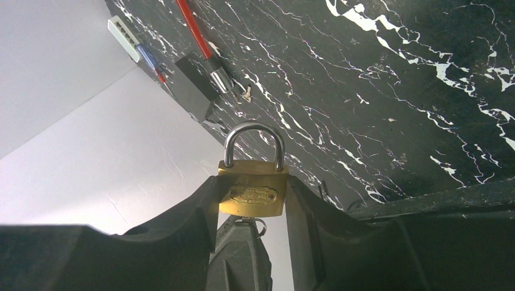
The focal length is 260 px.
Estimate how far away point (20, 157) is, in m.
0.715
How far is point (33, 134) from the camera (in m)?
0.728
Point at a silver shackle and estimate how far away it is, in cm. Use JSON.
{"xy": [247, 125], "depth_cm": 12.7}
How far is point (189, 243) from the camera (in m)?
0.072
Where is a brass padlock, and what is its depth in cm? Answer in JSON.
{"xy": [252, 179], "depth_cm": 13.7}
